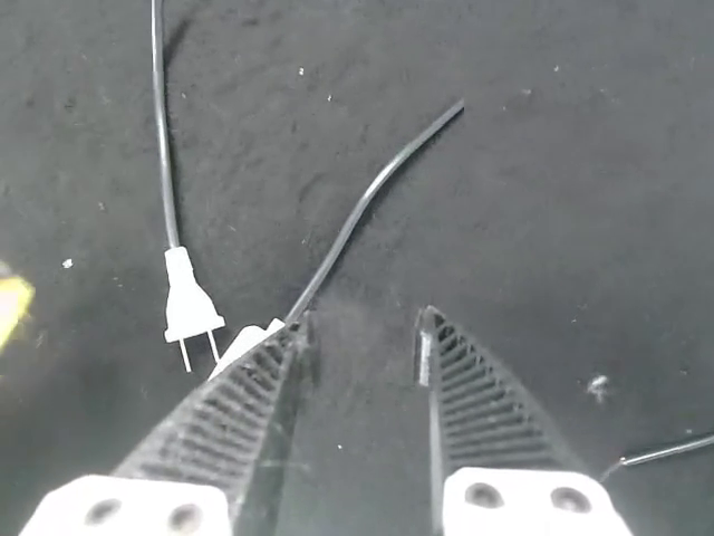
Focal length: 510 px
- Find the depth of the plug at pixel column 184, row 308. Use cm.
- 22.4 cm
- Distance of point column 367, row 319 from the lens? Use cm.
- 22.8 cm
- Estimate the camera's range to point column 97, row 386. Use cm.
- 22.3 cm
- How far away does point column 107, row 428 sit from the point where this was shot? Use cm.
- 22.1 cm
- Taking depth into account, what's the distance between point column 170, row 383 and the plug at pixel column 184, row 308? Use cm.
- 3.3 cm
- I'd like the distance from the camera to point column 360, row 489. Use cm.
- 22.0 cm
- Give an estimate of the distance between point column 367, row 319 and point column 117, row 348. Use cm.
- 11.1 cm
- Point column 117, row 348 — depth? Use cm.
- 22.4 cm
